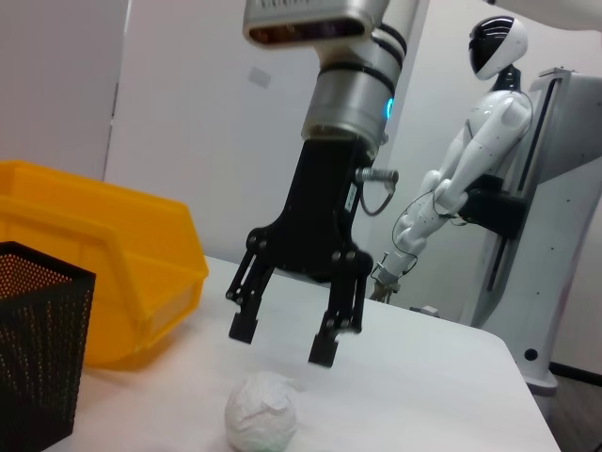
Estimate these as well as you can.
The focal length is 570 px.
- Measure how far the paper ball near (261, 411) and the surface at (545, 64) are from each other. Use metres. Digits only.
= 2.34
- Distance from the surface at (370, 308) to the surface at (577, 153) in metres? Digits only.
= 1.42
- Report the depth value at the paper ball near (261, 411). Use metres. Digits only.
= 0.37
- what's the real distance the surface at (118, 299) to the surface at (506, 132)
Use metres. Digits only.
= 1.62
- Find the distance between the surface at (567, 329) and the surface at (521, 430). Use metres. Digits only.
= 2.25
